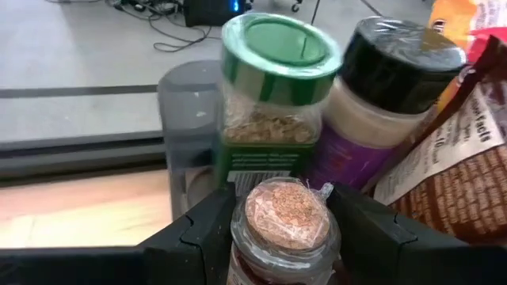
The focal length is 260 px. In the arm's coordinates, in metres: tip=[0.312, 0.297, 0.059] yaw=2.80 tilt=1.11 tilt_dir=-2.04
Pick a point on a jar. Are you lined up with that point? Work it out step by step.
Jar: at (280, 55)
Where the gripper would land if lowered straight down: (279, 189)
Gap right in the image ~ -0.014 m
Gap up in the image ~ 0.017 m
Image right, in the arm's axes = (cos(yaw), sin(yaw)) = (cos(2.80), sin(2.80)) = (-0.942, 0.335)
Image up, in the arm's axes = (-sin(yaw), cos(yaw)) = (-0.335, -0.942)
Move = gap right * image right + gap up * image up = -0.014 * (-0.942, 0.335) + 0.017 * (-0.335, -0.942) = (0.007, -0.021) m
Target = tip + move = (0.312, 0.297) + (0.007, -0.021) = (0.319, 0.276) m
Distance to move = sqrt(0.007**2 + (-0.021)**2) = 0.022 m
Lined up (within 0.02 m)? 0.022 >= 0.02, so no
